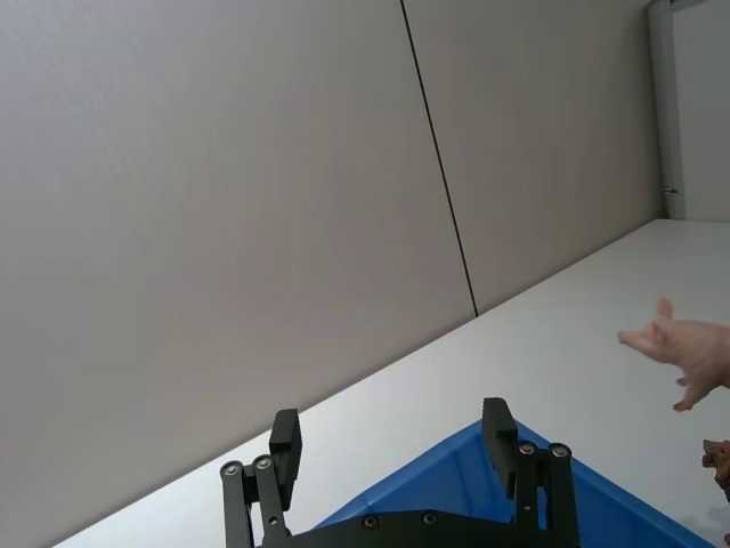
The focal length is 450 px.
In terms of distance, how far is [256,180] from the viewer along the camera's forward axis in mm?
490

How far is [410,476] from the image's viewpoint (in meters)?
0.308

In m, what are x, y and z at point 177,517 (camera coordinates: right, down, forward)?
(-0.183, 0.241, 0.429)

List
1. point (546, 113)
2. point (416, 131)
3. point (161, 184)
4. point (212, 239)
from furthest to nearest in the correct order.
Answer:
point (546, 113), point (416, 131), point (212, 239), point (161, 184)

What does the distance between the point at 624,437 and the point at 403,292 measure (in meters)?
0.298

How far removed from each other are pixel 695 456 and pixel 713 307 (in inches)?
9.76

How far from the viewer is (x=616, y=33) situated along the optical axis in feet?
2.252

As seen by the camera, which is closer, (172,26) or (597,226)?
(172,26)

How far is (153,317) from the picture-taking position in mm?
461

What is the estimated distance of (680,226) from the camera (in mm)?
744

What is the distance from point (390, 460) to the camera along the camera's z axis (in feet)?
1.416

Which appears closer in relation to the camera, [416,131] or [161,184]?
[161,184]

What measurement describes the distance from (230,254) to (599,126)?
596 millimetres

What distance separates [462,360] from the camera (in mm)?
555

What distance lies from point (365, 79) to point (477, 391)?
38.0cm

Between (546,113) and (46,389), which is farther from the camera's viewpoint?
(546,113)

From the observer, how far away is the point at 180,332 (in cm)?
47.5

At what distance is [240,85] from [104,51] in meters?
0.124

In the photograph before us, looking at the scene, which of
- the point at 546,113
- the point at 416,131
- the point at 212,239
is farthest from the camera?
the point at 546,113

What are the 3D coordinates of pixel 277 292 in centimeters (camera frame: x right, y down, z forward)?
(-10.3, 3.0, 51.9)

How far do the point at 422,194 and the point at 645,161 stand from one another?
0.452 m

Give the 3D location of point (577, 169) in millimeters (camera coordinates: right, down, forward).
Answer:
(330, -153, 701)

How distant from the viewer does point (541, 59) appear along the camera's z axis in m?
0.634
